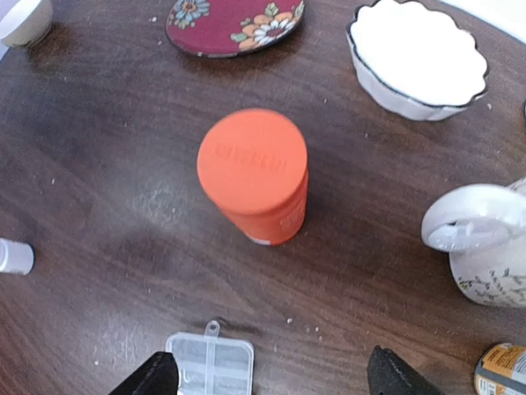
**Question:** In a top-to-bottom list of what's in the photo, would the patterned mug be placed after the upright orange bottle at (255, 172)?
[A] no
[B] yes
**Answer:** B

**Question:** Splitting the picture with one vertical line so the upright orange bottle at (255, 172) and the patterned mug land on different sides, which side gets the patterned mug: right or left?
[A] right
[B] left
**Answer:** A

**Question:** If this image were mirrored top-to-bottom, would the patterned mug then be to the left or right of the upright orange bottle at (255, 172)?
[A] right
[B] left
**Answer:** A

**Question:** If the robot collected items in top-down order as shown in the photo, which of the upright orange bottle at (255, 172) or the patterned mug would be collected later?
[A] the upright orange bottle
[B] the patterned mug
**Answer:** B

